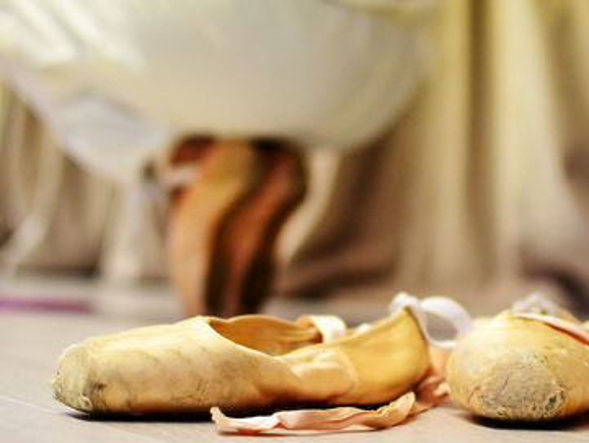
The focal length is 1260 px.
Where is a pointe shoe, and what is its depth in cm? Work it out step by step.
Pixel: (242, 365)
Endpoints: (56, 375), (428, 355)
Apparent size = sqrt((428 - 56)^2 + (375 - 355)^2) = 373 px
Real size ≈ 22.0 cm
Depth = focal length * real size / apparent size = 1260 * 22.0 / 373 = 74.3 cm
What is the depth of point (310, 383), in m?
0.762
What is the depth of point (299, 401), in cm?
76.6
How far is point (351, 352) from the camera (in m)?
0.801
